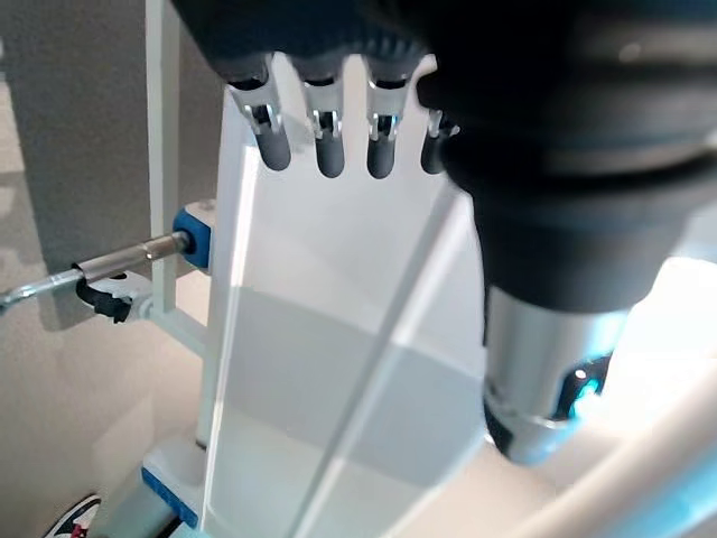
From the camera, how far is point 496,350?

about 7.1 centimetres

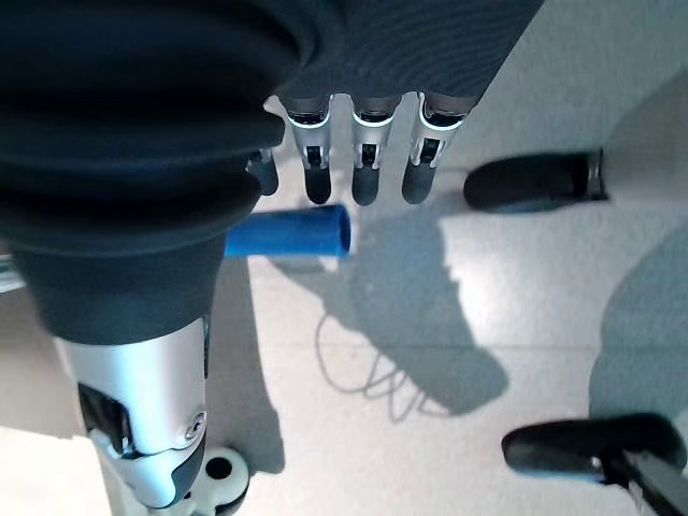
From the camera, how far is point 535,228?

about 41.1 centimetres

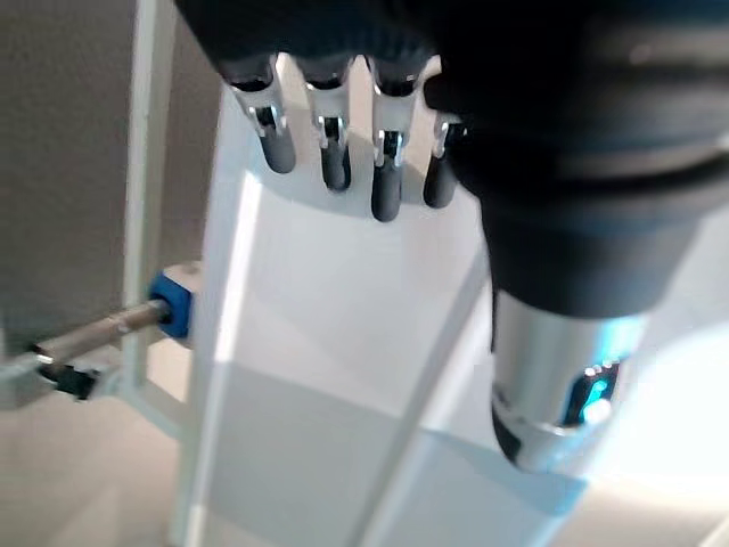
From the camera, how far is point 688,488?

about 13.8 centimetres

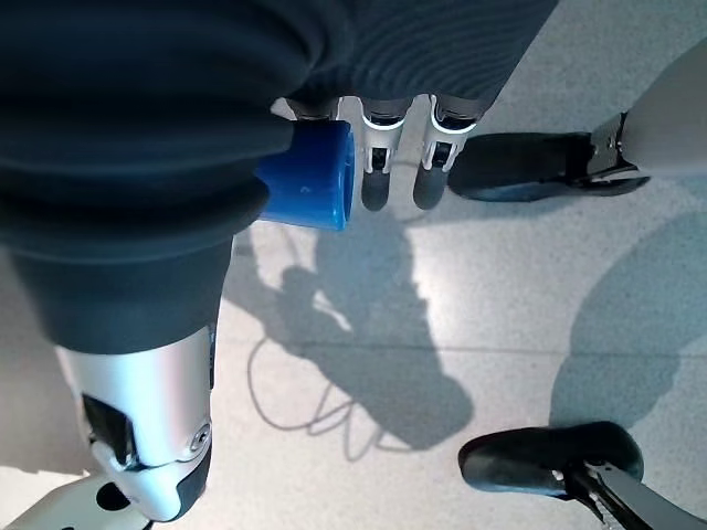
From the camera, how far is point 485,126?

about 37.9 centimetres

